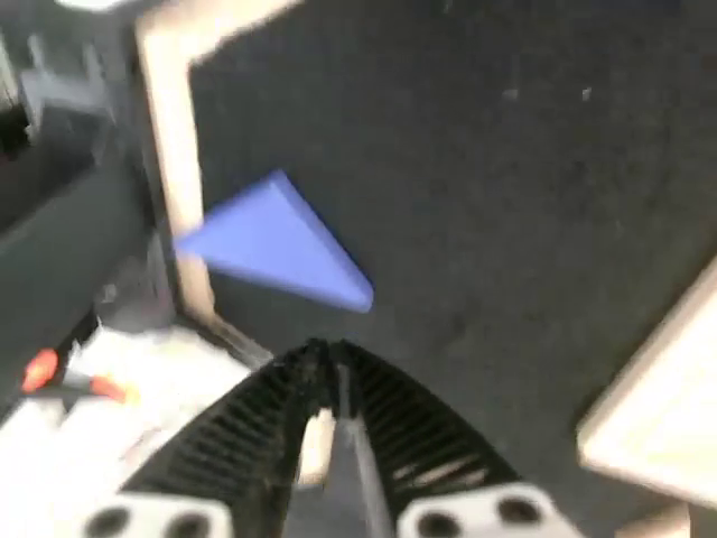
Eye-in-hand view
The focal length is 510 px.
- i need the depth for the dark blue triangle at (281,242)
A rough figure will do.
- 16 cm.
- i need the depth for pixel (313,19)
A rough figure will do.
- 11 cm.
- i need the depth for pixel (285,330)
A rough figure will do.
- 19 cm.
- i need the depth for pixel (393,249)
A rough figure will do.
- 15 cm.
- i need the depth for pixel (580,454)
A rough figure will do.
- 20 cm.
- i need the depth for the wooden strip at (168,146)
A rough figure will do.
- 15 cm.
